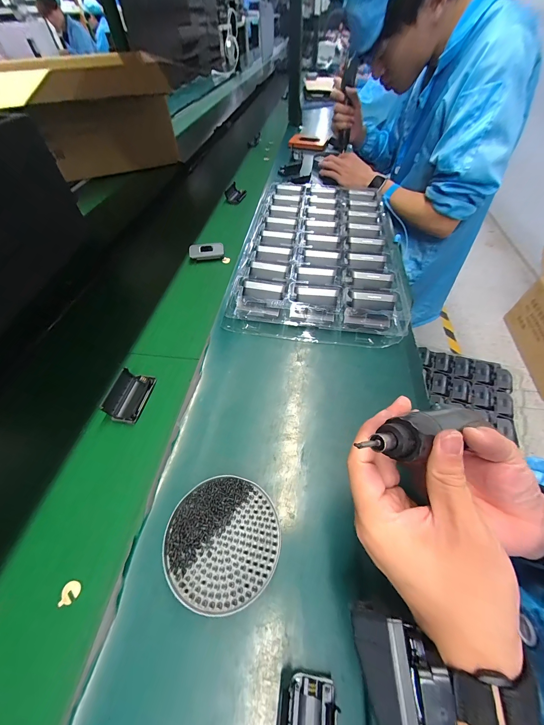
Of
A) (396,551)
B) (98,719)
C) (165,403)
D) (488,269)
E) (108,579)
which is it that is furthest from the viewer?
(488,269)

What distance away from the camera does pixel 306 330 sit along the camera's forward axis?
448mm

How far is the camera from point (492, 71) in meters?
0.483

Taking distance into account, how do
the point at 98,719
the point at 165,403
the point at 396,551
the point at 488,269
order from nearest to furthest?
1. the point at 396,551
2. the point at 98,719
3. the point at 165,403
4. the point at 488,269

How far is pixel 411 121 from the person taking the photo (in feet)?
2.326

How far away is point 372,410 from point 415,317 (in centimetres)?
79.0

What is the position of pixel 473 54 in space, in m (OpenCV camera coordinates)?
(0.376, -0.574, 0.500)

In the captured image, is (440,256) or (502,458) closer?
(502,458)

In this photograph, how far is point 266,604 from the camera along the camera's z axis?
252mm

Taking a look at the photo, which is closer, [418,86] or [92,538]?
[92,538]

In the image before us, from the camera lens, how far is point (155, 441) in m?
0.381

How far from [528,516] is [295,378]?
277 millimetres

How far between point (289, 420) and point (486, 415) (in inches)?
27.97

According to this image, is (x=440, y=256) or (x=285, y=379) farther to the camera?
(x=440, y=256)

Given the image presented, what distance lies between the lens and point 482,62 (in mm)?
480

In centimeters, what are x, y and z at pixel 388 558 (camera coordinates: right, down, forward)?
(7.0, 11.7, 16.1)

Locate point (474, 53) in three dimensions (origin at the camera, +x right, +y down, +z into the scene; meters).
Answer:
(0.377, -0.573, 0.498)

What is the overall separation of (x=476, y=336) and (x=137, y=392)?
1.598 m

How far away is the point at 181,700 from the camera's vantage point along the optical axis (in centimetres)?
21.9

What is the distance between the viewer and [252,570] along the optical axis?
10.20 inches

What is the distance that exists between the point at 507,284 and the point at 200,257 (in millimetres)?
1845

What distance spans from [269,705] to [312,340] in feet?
1.301

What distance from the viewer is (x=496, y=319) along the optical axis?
155.7cm
